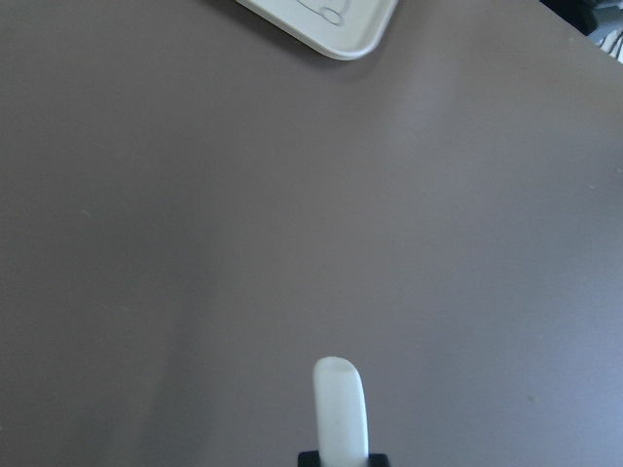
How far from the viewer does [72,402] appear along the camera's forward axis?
225 mm

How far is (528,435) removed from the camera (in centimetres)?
31.0

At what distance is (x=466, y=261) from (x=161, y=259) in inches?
8.35

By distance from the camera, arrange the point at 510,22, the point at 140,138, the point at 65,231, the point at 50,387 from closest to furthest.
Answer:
the point at 50,387 → the point at 65,231 → the point at 140,138 → the point at 510,22

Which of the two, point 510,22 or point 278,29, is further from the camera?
point 510,22

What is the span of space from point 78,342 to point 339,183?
0.18 metres

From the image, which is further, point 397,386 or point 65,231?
point 397,386

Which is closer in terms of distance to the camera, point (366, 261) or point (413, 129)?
point (366, 261)

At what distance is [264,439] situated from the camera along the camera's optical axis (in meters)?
0.25

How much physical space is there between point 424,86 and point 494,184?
3.80 inches

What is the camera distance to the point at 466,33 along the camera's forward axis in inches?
15.62

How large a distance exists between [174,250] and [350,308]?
11.4cm

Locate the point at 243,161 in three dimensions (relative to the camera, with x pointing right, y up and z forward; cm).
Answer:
(-4.4, 4.8, 29.2)

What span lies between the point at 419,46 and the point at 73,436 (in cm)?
36.0

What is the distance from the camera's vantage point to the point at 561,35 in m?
0.44

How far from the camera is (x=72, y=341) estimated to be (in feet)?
0.76

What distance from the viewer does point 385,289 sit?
30.2 cm

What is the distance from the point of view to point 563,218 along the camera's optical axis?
0.38 metres

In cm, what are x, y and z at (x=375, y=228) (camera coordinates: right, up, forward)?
(4.4, 0.6, 31.2)

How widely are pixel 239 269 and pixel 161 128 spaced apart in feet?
0.33

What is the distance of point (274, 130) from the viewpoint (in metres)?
0.31

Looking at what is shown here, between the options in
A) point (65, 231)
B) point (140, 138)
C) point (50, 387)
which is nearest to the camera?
point (50, 387)

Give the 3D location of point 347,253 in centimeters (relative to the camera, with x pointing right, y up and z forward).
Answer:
(2.3, -1.1, 29.9)
